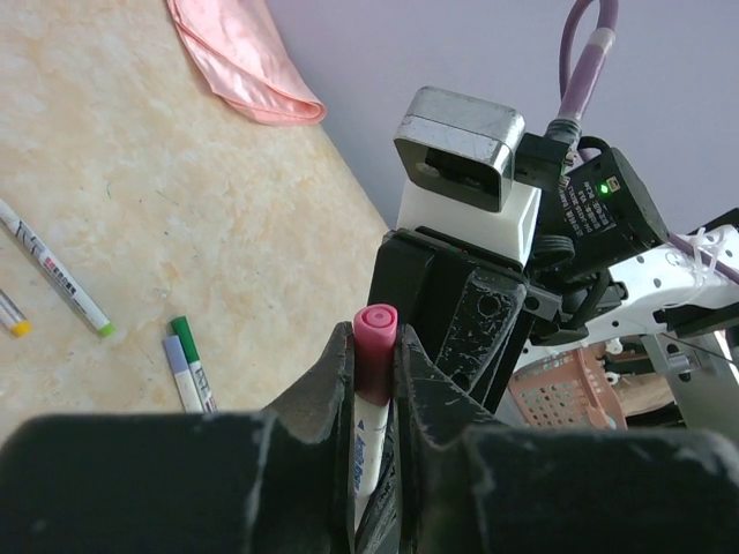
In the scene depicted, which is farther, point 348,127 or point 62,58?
point 348,127

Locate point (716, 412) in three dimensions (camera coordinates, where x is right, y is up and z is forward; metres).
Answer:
(0.658, -0.260, 0.861)

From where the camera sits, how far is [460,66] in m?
0.703

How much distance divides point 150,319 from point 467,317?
0.982ft

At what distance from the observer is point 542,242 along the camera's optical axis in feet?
0.765

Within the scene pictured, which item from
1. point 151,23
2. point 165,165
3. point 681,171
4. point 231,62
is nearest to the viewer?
point 165,165

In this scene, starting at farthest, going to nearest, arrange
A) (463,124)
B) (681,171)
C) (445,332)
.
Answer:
(681,171), (445,332), (463,124)

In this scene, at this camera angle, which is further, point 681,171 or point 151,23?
point 681,171

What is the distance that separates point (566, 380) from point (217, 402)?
743 mm

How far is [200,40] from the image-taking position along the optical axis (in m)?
0.549

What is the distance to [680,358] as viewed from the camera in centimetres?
92.8

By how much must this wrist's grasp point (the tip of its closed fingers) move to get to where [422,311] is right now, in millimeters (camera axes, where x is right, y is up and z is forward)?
(19, 5, 42)

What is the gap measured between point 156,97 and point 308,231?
234 mm

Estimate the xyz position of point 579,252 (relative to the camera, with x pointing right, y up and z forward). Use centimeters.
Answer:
(10.7, 1.3, 23.5)

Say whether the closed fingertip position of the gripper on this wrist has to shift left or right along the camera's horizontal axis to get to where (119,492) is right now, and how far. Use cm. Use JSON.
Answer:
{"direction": "left", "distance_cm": 1.9}

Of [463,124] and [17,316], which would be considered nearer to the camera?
[463,124]

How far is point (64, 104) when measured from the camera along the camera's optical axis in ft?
1.237

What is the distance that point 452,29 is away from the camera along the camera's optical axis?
679 millimetres

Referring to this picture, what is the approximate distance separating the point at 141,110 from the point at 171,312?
21.0 cm

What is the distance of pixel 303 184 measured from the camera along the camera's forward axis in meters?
0.637

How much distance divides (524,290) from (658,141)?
638 mm

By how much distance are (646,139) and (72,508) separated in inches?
31.01

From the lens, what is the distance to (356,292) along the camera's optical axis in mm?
649

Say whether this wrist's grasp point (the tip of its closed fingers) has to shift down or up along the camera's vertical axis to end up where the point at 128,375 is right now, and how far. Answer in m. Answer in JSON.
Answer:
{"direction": "down", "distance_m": 0.056}

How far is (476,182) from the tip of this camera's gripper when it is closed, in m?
0.067

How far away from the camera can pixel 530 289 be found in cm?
18.2

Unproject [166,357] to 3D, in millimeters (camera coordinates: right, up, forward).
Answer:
(-173, -66, 372)
